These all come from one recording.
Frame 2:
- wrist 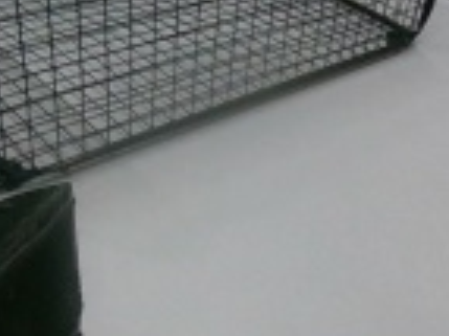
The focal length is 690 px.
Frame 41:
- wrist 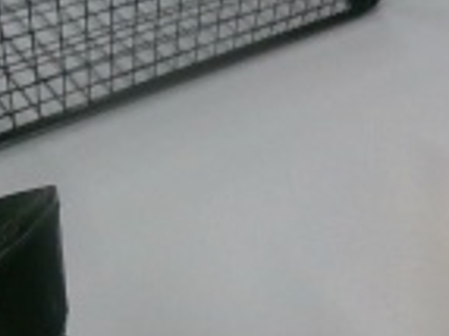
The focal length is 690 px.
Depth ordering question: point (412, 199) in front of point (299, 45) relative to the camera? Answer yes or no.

yes

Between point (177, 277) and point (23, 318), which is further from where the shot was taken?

point (177, 277)

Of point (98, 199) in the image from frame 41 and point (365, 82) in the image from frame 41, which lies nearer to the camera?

point (98, 199) in the image from frame 41

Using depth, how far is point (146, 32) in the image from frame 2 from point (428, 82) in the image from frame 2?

19.0cm

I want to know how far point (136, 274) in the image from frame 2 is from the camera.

28.5cm

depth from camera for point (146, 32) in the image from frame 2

45.9cm

